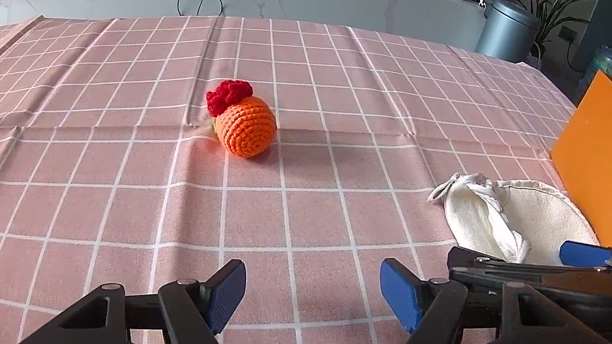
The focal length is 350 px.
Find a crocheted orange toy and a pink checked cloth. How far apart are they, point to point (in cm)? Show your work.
Crocheted orange toy: at (245, 126), depth ≈ 22.0 cm
Pink checked cloth: at (85, 170), depth ≈ 21.4 cm
Gap across the image ≈ 12.7 cm
Depth gap = 22.0 - 21.4 = 0.6 cm
Straight-line distance = √(gap across the image² + depth gap²) = √(12.7² + 0.6²) = 12.7 cm
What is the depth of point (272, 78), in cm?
33.3
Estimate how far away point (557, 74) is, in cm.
184.2
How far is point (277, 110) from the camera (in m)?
0.293
